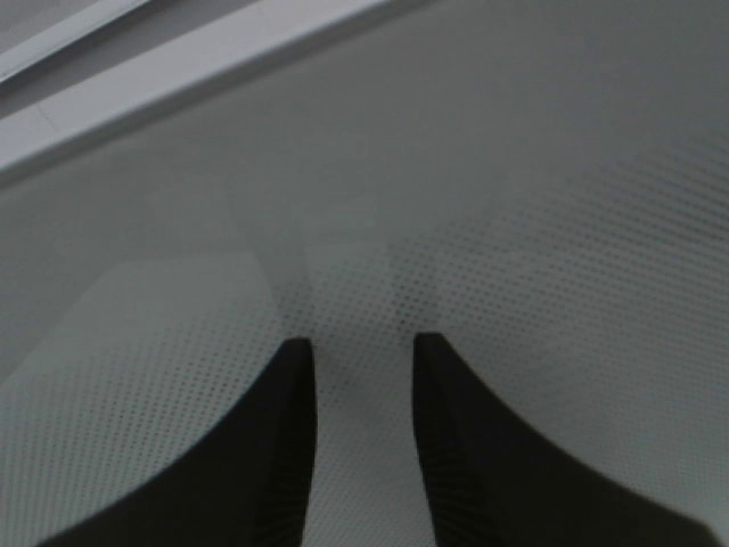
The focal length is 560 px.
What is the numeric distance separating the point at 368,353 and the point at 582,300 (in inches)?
1.88

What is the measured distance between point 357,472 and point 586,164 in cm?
9.3

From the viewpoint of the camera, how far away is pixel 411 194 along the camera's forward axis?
111 millimetres

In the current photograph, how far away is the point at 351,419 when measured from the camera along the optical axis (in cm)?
13.6

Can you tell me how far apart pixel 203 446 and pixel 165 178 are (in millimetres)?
55

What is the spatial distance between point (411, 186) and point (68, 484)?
0.118 m

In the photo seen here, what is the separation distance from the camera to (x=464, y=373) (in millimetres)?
99

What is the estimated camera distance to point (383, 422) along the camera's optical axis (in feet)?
0.445

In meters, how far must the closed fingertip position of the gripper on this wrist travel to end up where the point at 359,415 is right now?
0.016

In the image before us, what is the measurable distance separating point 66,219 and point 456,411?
3.38 inches

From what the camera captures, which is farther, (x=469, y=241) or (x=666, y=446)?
(x=666, y=446)

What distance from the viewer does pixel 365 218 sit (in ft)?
0.370

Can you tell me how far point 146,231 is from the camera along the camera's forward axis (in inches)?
4.56

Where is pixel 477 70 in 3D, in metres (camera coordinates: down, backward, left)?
(-0.032, -0.101, -0.021)

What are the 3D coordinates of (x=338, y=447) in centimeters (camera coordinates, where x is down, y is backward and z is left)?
(4.9, -14.0, 0.6)

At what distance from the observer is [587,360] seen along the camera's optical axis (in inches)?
4.98

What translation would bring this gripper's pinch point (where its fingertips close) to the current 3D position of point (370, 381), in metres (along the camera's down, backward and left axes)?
(-0.001, -0.009, -0.002)

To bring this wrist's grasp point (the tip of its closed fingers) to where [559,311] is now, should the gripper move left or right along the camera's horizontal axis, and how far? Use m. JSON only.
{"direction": "right", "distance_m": 0.043}

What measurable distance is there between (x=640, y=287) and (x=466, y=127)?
2.01 inches

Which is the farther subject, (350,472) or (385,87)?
(350,472)

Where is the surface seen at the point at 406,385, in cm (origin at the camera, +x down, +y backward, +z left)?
(3.2, -13.1, -1.0)

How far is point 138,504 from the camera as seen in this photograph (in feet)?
0.214

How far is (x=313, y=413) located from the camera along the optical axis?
4.58 inches

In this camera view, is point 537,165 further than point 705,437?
No

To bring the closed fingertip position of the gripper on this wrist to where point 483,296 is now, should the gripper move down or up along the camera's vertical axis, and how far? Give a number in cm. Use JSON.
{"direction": "up", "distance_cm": 2.1}
